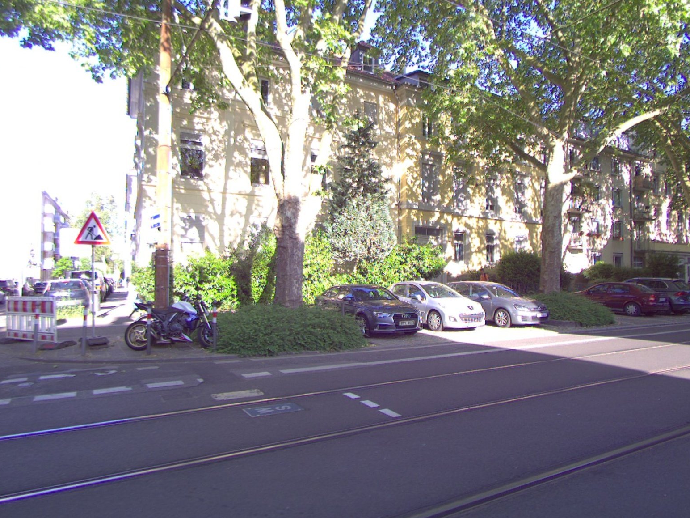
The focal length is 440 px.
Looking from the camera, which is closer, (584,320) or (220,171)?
(584,320)

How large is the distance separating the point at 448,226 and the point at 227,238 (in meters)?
14.3

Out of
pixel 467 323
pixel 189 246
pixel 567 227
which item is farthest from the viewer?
pixel 567 227

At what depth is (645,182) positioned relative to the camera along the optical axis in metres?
42.4

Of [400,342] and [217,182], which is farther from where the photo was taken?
[217,182]

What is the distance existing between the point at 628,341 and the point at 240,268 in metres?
13.5

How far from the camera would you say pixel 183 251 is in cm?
2037

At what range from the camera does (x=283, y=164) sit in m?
10.6

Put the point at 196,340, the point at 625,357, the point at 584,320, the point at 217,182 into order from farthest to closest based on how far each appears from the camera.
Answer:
the point at 217,182, the point at 584,320, the point at 196,340, the point at 625,357

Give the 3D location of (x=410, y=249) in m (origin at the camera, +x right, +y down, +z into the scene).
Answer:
(3.34, -0.44, 22.75)

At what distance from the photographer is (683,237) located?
4784cm

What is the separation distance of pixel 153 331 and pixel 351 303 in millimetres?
5368

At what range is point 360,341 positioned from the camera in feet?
34.9

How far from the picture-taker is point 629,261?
138ft

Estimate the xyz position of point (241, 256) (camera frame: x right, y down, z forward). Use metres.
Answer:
(-4.43, -0.08, 18.55)

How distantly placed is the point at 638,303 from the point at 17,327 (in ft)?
73.2

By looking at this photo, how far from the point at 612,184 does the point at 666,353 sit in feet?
123

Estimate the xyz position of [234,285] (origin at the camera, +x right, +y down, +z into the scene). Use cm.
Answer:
(-457, 105, 1792)

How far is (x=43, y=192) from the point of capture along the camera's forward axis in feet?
223

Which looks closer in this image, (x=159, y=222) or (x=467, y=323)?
(x=159, y=222)

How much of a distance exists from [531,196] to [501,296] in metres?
22.0

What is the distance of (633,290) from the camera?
63.9ft

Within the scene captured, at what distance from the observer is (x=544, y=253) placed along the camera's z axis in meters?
17.5
